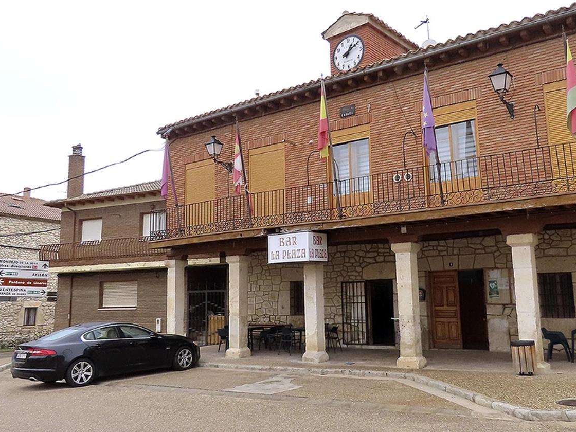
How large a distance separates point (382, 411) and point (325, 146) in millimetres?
6097

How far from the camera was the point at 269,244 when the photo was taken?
12.0m

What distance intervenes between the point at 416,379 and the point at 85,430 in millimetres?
5718

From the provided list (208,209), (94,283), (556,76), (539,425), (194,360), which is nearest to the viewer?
(539,425)

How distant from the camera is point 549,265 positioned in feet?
38.2

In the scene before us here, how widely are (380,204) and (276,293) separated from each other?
5.28 metres

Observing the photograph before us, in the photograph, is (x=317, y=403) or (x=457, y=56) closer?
(x=317, y=403)

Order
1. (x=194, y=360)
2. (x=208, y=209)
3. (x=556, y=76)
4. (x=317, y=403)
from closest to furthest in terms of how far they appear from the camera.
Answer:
(x=317, y=403) → (x=556, y=76) → (x=194, y=360) → (x=208, y=209)

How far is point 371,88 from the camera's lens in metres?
12.3

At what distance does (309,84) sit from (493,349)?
7828 millimetres

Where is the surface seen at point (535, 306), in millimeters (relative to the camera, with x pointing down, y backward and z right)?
(1679, -9537, 4581)

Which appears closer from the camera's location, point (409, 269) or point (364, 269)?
point (409, 269)

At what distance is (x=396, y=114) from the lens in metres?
11.8

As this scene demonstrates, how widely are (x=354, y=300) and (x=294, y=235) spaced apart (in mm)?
3730

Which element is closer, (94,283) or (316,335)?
(316,335)

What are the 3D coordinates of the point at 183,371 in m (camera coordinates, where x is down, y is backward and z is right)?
(3.51, -11.59, -2.35)

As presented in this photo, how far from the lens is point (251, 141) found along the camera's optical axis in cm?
1417

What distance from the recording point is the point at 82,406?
8.00 meters

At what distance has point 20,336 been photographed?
26.4 meters

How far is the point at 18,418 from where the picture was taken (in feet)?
24.1

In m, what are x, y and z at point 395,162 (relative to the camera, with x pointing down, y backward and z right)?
(-1.22, -11.71, 2.45)

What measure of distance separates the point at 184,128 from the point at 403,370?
9.50 m

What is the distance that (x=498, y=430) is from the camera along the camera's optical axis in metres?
5.95
